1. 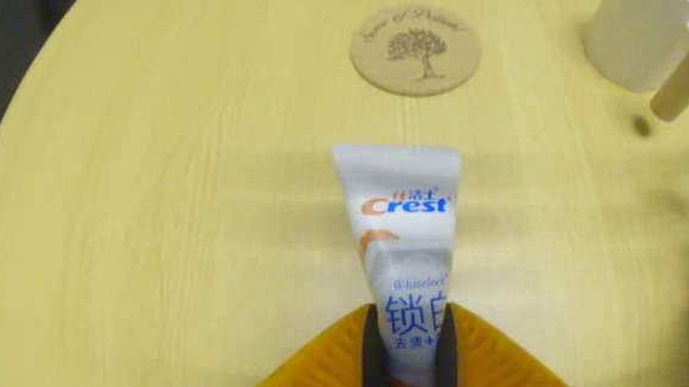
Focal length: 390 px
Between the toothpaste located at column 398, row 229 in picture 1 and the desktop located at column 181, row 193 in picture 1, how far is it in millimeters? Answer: around 162 millimetres
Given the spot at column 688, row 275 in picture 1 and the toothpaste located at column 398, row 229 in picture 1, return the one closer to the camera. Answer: the toothpaste located at column 398, row 229 in picture 1
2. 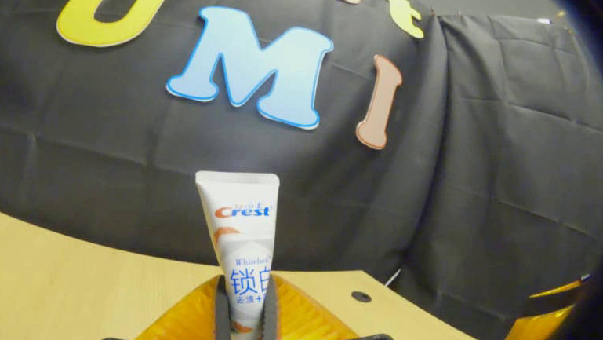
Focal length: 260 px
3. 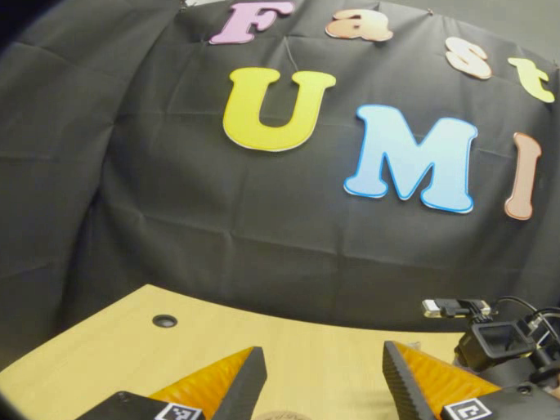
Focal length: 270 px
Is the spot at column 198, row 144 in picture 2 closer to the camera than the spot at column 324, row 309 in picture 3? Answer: yes
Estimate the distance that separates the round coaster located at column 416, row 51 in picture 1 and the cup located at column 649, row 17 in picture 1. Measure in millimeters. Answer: around 162 millimetres
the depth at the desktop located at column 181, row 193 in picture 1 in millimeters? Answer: around 227 millimetres
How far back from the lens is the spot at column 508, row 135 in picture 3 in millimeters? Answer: around 674 millimetres
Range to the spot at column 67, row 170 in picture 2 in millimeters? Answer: around 420 millimetres
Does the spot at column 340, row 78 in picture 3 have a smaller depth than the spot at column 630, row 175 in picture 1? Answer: no
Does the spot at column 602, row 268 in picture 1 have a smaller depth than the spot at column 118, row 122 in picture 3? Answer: yes
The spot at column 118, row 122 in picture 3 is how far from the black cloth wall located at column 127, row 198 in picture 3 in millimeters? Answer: around 393 millimetres
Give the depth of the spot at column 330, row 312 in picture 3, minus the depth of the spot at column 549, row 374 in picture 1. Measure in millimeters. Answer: 683 millimetres
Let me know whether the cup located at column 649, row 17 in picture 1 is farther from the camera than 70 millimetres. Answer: yes
